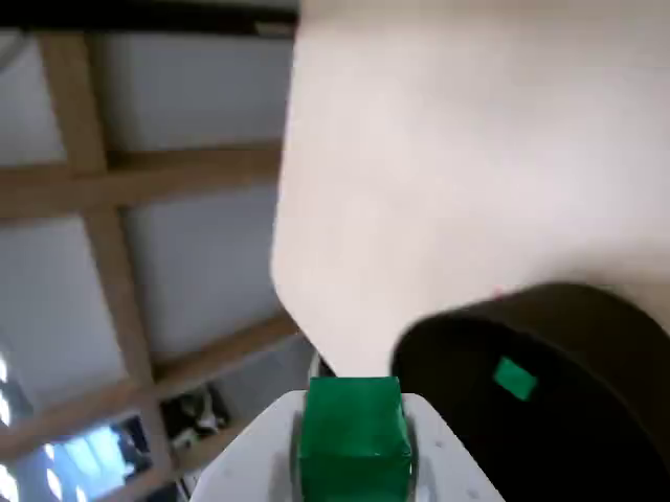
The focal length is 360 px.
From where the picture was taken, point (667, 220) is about six inches away.
